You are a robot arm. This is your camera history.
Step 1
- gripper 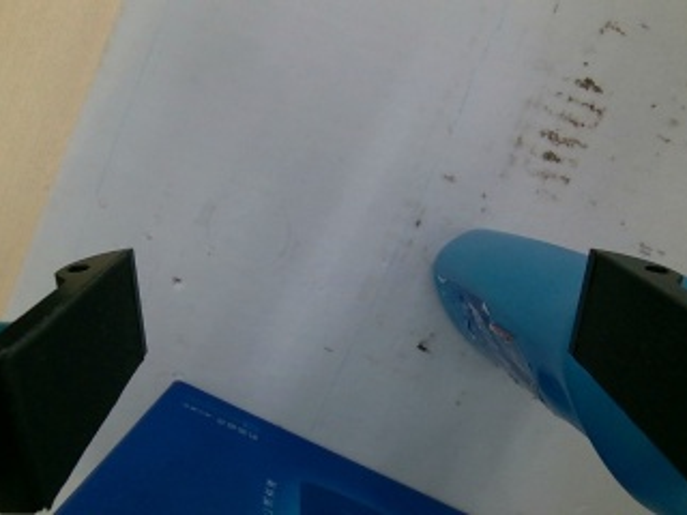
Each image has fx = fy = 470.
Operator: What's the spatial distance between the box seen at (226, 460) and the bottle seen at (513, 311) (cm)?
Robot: Approximately 15.7 cm.
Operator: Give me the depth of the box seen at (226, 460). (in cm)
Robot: Approximately 23.2 cm.
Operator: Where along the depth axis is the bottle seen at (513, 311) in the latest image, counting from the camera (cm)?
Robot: Approximately 17.9 cm.
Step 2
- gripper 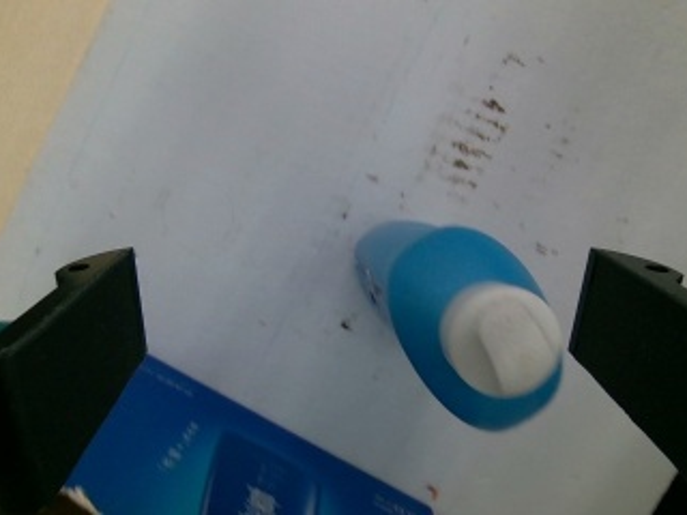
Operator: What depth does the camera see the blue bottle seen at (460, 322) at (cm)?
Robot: Approximately 13.9 cm.
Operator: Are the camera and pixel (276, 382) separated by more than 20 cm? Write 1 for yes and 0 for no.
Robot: 1
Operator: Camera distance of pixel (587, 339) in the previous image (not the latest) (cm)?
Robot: Approximately 10.7 cm.
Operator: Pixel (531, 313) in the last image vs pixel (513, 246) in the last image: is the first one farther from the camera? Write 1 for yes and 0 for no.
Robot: 0
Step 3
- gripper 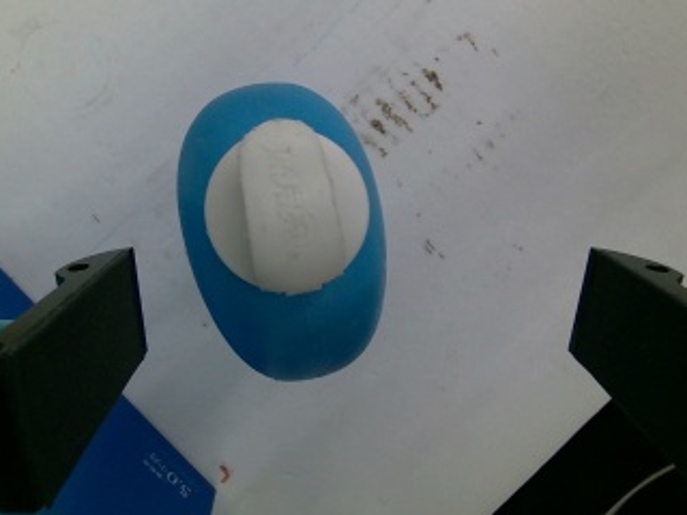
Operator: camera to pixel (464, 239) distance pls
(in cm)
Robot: Approximately 29.8 cm.
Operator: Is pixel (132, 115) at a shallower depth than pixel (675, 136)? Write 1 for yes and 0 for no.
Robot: 1
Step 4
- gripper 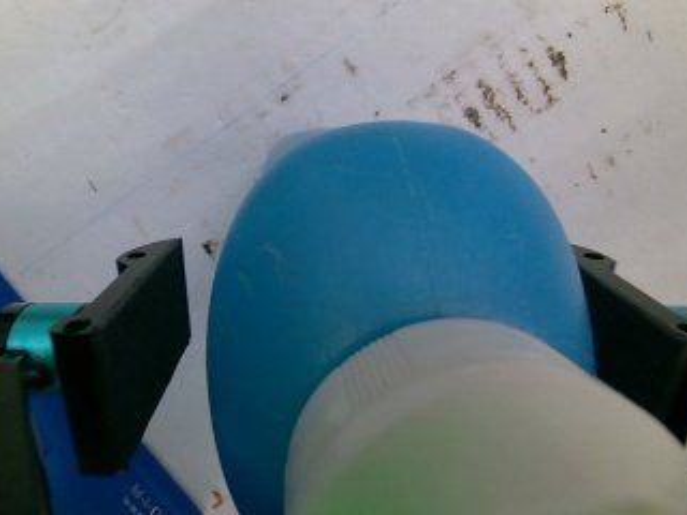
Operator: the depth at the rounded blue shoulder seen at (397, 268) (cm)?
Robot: Approximately 7.6 cm.
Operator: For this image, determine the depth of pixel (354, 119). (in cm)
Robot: Approximately 21.1 cm.
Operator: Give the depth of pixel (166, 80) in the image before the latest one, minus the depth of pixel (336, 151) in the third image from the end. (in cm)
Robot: -5.6 cm.
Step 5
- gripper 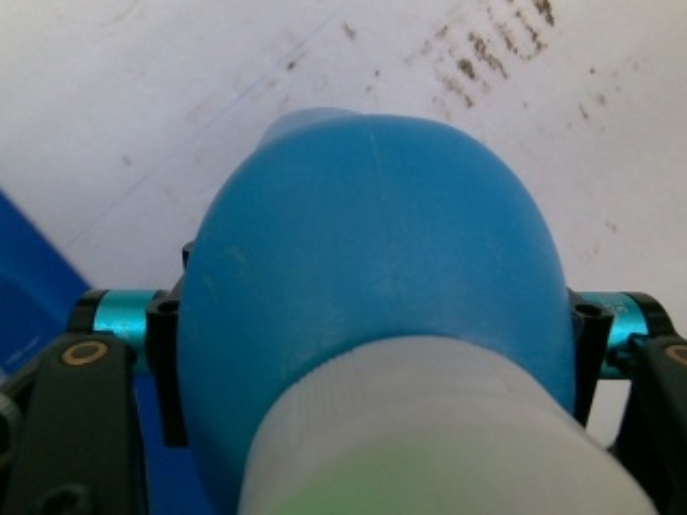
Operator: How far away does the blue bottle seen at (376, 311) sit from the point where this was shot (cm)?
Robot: Approximately 7.7 cm.
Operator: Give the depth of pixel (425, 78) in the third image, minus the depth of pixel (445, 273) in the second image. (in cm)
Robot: 13.4 cm.
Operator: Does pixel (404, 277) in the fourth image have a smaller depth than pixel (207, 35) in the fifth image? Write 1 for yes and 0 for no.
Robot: 1
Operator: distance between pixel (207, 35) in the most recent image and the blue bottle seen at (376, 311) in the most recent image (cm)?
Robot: Approximately 19.4 cm.
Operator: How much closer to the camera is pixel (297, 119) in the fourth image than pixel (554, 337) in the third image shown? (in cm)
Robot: 10.5 cm.
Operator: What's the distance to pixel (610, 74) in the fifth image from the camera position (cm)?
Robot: Approximately 24.1 cm.
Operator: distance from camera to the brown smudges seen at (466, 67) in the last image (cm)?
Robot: Approximately 23.3 cm.
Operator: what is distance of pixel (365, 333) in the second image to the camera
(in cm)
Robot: Approximately 32.9 cm.
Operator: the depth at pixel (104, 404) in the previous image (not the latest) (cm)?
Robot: Approximately 7.4 cm.
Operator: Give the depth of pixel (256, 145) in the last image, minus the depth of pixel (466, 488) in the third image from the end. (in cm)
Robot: -7.9 cm.
